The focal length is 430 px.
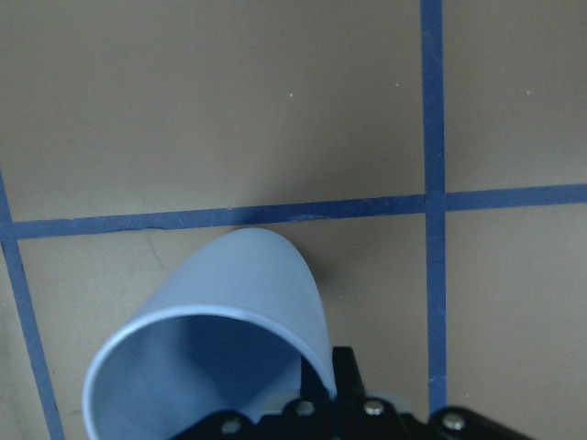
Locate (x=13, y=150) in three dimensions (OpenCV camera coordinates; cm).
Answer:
(-14.9, -3.7, 22.4)

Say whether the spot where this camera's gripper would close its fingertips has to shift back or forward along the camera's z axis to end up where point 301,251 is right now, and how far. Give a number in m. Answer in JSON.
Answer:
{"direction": "forward", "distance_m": 0.065}

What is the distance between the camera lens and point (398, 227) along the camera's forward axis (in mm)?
220

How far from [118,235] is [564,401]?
0.866ft

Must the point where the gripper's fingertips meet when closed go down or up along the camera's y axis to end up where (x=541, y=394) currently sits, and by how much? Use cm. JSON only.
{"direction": "down", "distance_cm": 4.0}

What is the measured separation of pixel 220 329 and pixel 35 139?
0.139 meters

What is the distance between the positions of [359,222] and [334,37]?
91mm

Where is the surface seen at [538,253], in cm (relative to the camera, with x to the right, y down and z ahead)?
(12.5, 1.7, 21.8)

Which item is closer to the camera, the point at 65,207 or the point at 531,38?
the point at 531,38

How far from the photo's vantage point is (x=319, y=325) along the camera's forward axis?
147 millimetres

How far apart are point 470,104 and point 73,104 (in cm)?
19.6

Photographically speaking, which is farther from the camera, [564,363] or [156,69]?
[564,363]

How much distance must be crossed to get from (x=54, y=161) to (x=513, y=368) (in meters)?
0.271

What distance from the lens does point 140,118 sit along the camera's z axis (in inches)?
8.48

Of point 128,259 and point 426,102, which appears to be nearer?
point 426,102

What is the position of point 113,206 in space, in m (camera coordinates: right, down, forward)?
(-0.097, -0.007, 0.227)

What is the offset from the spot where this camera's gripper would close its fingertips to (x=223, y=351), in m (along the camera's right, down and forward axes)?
(-0.043, 0.000, 0.028)

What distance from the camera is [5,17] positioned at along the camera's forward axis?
0.208 m

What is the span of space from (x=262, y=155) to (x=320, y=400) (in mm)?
129

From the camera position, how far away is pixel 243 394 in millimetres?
172

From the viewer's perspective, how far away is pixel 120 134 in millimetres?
218

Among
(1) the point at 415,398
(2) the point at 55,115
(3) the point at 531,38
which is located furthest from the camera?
(1) the point at 415,398

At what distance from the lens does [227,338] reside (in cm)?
19.5

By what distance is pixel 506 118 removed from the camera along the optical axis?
20.4cm

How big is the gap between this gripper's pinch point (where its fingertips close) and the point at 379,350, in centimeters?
8.6

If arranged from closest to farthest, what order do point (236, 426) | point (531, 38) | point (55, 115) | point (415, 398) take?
point (236, 426)
point (531, 38)
point (55, 115)
point (415, 398)

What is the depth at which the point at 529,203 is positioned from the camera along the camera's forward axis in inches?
8.35
